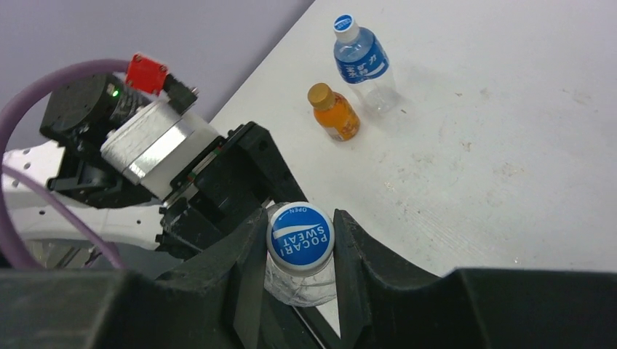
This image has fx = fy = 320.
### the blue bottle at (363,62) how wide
7.2 centimetres.

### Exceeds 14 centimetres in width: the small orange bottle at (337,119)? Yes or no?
No.

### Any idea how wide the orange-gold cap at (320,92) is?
3.8 centimetres.

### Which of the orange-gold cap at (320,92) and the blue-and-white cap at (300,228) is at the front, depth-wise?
The blue-and-white cap.

